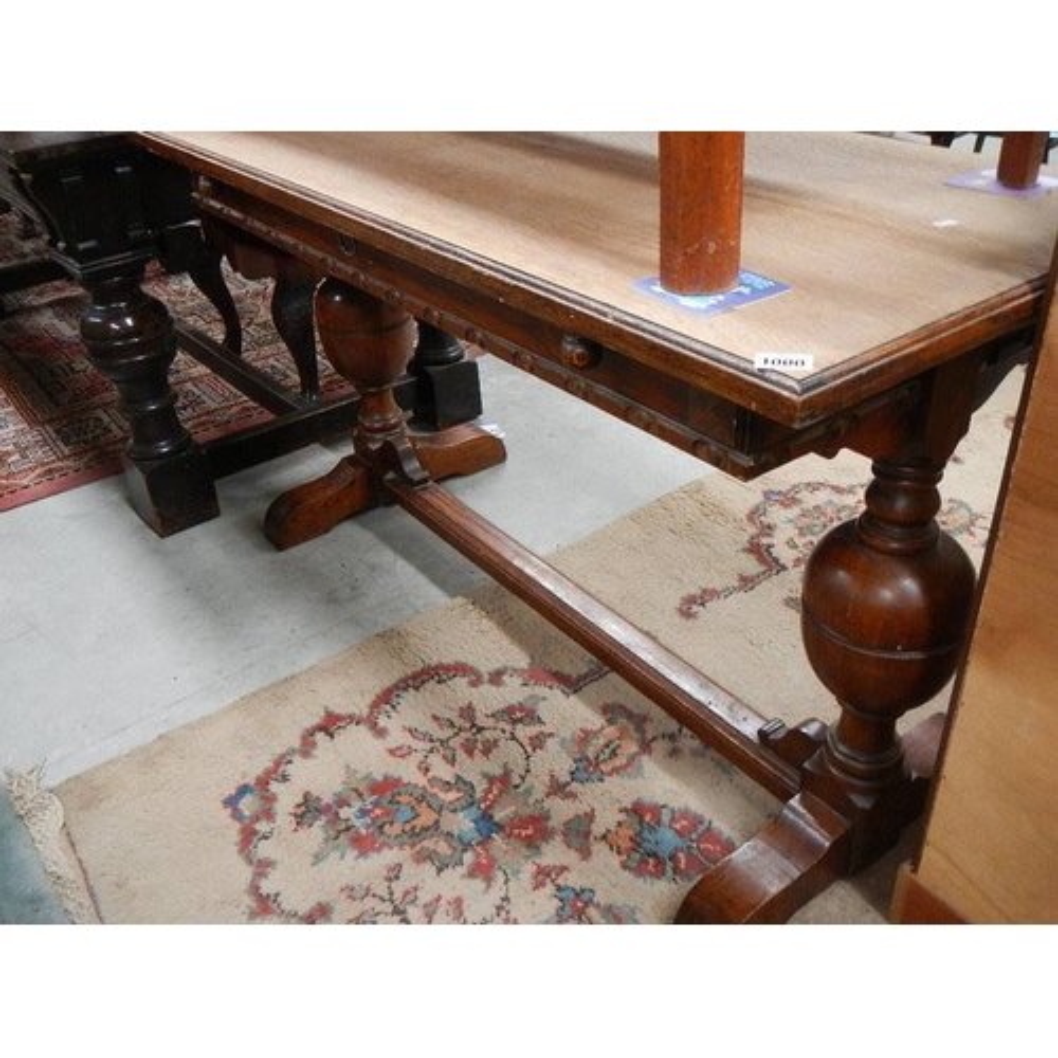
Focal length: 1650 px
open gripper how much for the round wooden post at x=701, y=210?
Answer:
7 cm.
